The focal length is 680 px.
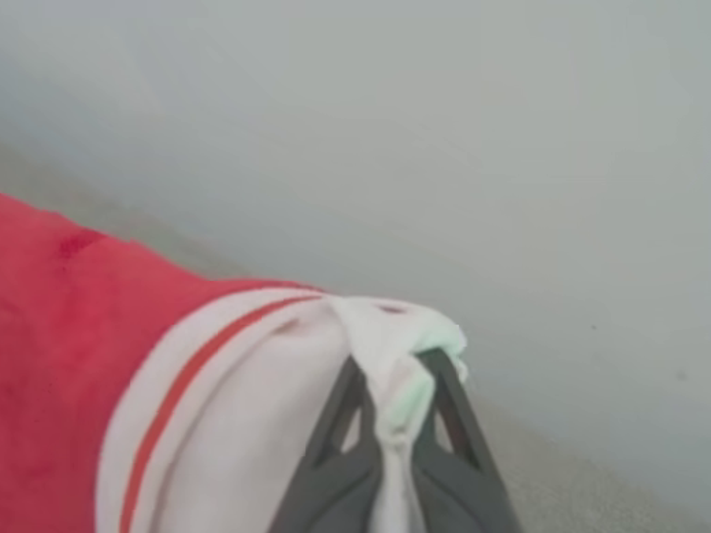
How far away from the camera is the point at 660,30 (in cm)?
28.8

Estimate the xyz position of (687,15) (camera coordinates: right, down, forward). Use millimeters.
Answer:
(142, -107, 279)

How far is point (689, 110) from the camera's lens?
0.303 metres

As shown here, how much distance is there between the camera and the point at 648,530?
0.299 metres

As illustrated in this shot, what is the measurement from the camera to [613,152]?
334 mm

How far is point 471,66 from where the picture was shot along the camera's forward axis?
340 mm

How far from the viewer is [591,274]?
388 mm

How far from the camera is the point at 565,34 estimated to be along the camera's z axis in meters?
0.308

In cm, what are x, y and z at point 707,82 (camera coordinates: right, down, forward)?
(15.8, -8.2, 29.2)

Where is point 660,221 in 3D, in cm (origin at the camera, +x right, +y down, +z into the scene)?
(16.0, -2.4, 34.6)

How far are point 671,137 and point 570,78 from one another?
0.184 feet

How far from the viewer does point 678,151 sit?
1.045 ft

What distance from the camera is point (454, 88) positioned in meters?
0.352
